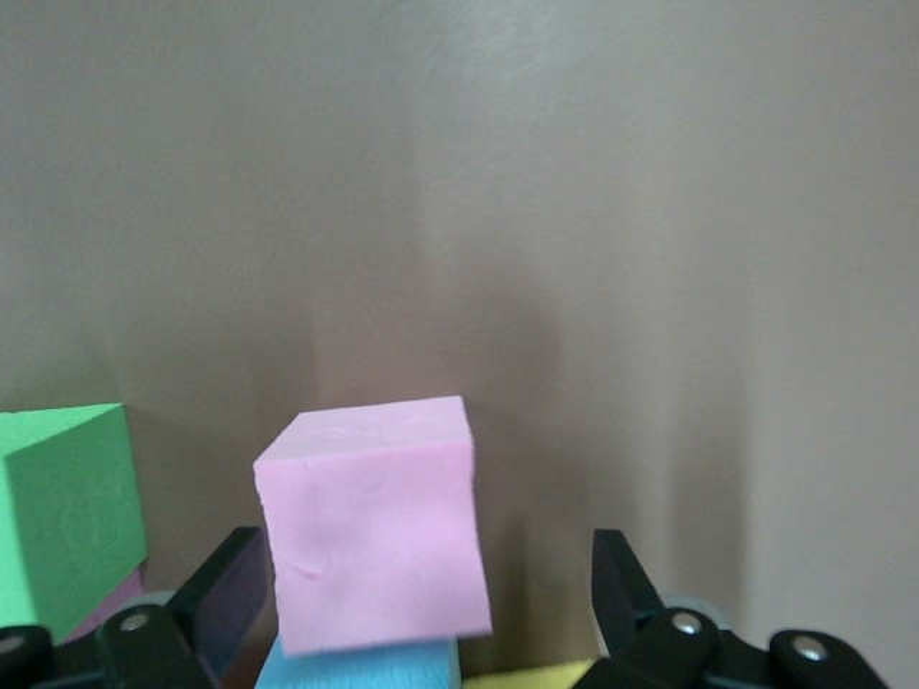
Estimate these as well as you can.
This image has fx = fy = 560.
**Question:** Putting the pink block located at (365, 487) and the green block located at (72, 520) in a lunchbox without changing their sideways order in the image, on which side does the green block located at (72, 520) end up: right or left?
[a] right [b] left
**Answer:** b

**Question:** In standard pixel coordinates, does the green block located at (72, 520) have a smaller x-coordinate than the pink block located at (365, 487)?
[a] no [b] yes
**Answer:** b

